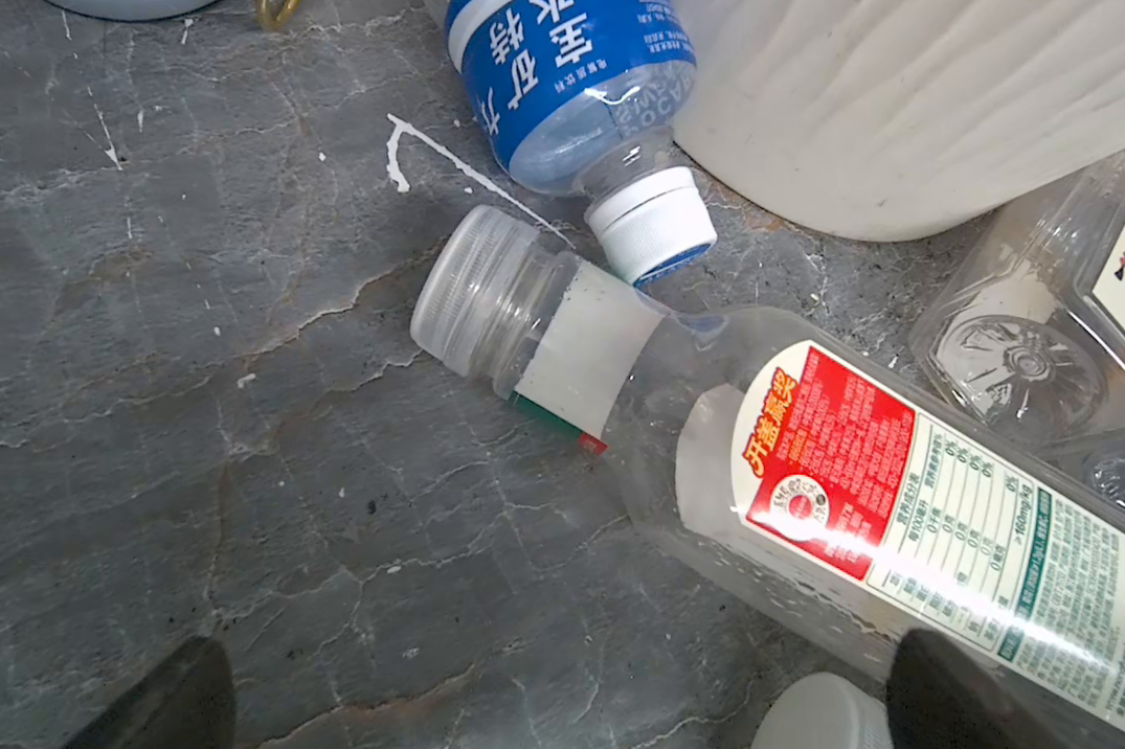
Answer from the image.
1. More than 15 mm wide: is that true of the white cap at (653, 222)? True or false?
True
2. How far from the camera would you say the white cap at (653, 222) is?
185 mm
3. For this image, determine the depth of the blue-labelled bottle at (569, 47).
176 mm
